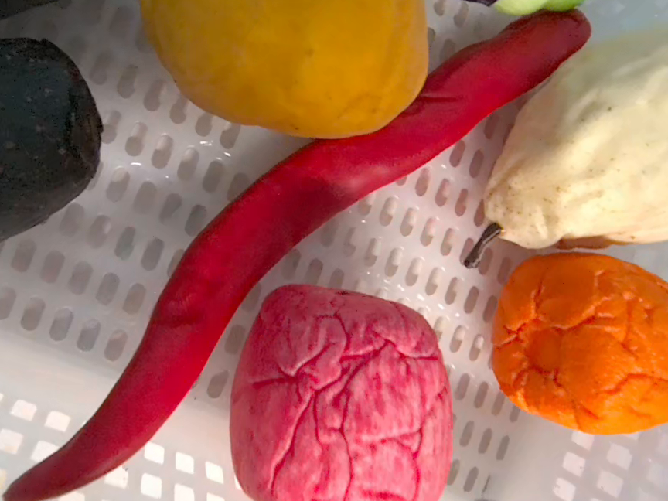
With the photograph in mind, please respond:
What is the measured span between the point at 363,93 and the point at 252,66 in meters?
0.032

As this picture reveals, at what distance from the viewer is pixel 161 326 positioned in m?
0.155

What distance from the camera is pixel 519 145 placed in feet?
0.633

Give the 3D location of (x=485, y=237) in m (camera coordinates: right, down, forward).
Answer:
(0.059, -0.005, 0.221)

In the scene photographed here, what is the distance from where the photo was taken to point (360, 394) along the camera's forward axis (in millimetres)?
150

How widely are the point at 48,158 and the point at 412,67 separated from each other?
0.338ft

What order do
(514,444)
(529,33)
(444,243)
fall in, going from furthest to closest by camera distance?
1. (514,444)
2. (444,243)
3. (529,33)

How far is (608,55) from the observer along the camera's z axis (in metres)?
0.182

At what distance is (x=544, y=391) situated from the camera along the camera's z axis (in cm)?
19.4

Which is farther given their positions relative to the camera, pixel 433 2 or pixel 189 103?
pixel 433 2

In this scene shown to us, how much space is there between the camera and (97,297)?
171 mm

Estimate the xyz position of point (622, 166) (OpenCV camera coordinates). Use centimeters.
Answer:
(8.9, -2.5, 17.8)

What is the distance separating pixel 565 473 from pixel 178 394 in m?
0.171

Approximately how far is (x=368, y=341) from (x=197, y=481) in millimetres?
84

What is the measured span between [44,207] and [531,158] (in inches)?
6.12

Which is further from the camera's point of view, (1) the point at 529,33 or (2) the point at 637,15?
(2) the point at 637,15

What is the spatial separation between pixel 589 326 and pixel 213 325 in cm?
12.5

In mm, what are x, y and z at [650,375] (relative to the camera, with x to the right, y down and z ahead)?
(100, 37, 185)

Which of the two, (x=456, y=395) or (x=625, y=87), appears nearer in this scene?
(x=625, y=87)

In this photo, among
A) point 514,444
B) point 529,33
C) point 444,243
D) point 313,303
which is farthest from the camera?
point 514,444

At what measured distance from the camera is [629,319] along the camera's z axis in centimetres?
18.6

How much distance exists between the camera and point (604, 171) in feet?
0.586

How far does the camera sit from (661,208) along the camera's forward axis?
0.186 metres
